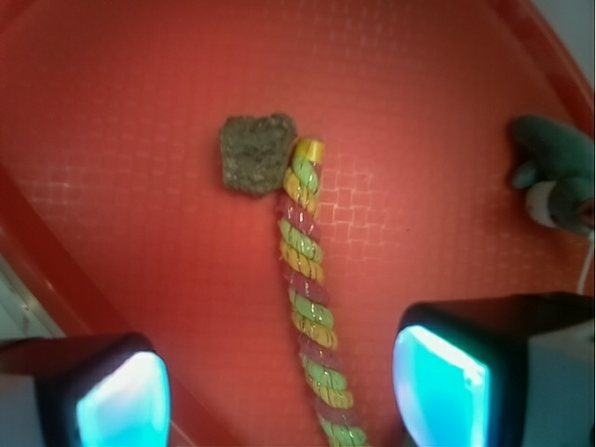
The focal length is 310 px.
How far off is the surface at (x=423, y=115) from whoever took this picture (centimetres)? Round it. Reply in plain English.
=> About 15 cm.
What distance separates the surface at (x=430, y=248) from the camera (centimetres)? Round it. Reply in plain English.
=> I'd estimate 15 cm.
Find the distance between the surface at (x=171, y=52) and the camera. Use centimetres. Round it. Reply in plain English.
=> It's 14 cm away.
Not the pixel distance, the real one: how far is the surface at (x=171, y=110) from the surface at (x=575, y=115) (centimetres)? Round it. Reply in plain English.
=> Looks like 22 cm.
